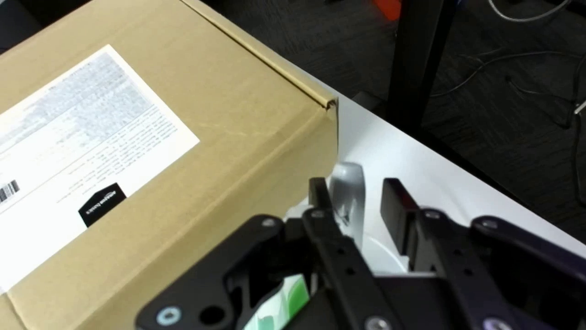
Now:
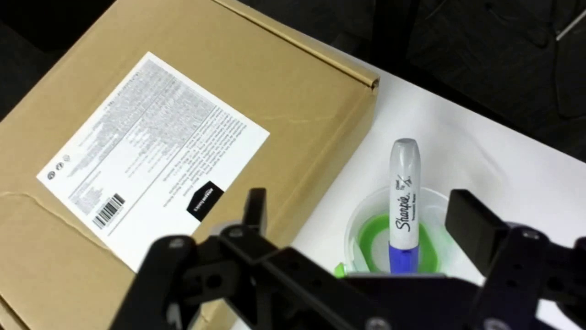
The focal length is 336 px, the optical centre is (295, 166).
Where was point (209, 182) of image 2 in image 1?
[115, 184]
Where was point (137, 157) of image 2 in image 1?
[53, 145]
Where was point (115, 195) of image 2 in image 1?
[12, 182]
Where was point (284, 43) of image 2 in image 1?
[244, 53]
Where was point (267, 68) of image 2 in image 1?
[219, 74]
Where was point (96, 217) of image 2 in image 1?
out of view
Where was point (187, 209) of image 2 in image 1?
[80, 210]
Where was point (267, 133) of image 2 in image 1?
[197, 140]
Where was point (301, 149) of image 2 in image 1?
[227, 163]
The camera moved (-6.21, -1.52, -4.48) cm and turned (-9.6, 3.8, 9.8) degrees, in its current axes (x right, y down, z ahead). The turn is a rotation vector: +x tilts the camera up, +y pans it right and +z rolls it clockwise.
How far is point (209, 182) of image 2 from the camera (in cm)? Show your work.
In image 1: (115, 184)
Lens distortion: small
With the camera's turn undone = (115, 184) rotated by (9.6, -3.8, -9.8) degrees = (87, 161)
Parallax in x = 87 - 209 = -122 px
Pixels from centre = 87 - 295 = -208 px
Depth = (focal length · move right - pixels from centre · move ahead) / parallax = (336 · (-6.21) - (-208) · (-4.48)) / (-122) = (-2086.56 - 931.84) / (-122) = -3018.4 / (-122) = 24.7 cm
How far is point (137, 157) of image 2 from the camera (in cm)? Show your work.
In image 1: (53, 145)
Lens distortion: small
With the camera's turn undone = (53, 145) rotated by (9.6, -3.8, -9.8) degrees = (8, 132)
Parallax in x = 8 - 137 = -129 px
Pixels from centre = 8 - 295 = -287 px
Depth = (focal length · move right - pixels from centre · move ahead) / parallax = (336 · (-6.21) - (-287) · (-4.48)) / (-129) = (-2086.56 - 1285.76) / (-129) = -3372.32 / (-129) = 26.1 cm
